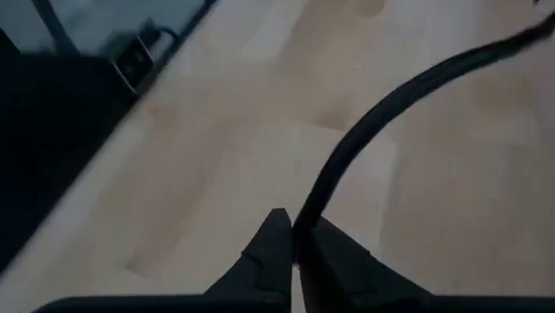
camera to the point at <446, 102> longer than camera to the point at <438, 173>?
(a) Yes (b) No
a
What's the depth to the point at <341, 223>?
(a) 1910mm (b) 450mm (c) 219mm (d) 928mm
c
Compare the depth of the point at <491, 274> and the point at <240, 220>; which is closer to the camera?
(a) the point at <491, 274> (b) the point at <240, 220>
a
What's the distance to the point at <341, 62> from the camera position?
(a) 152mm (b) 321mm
b
